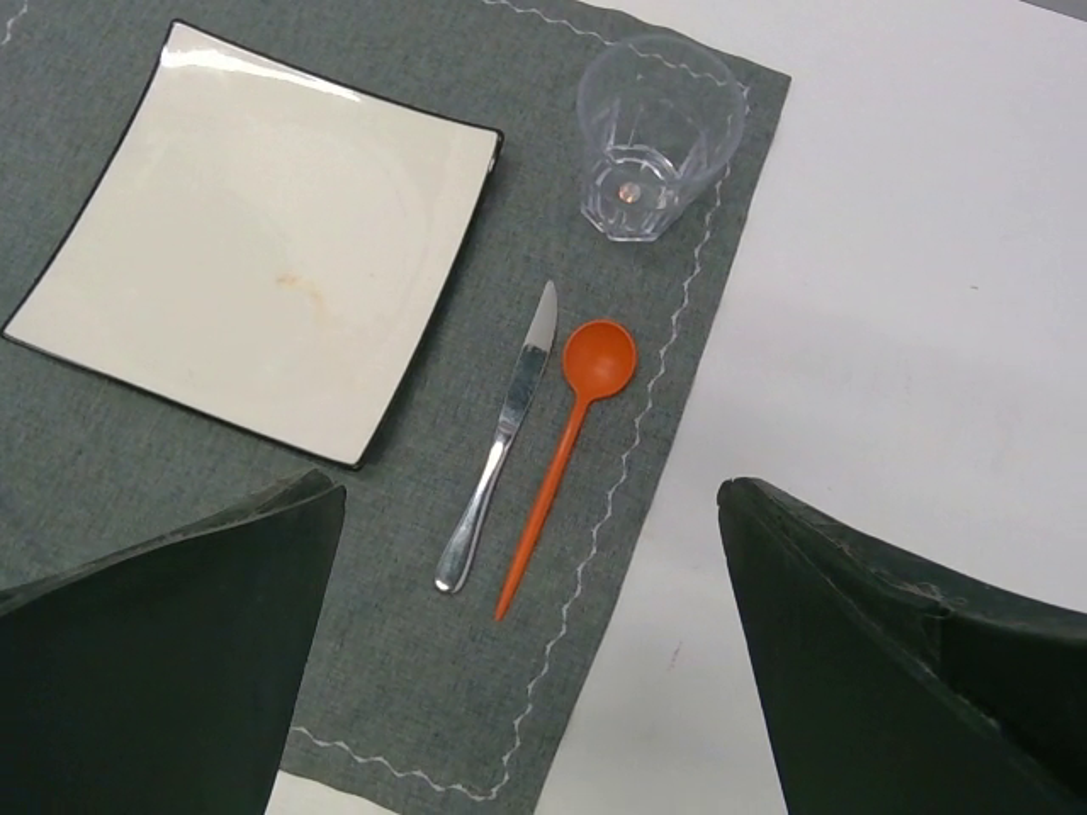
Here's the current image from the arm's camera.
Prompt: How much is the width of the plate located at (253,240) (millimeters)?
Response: 210 mm

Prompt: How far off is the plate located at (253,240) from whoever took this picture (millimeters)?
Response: Approximately 385 mm.

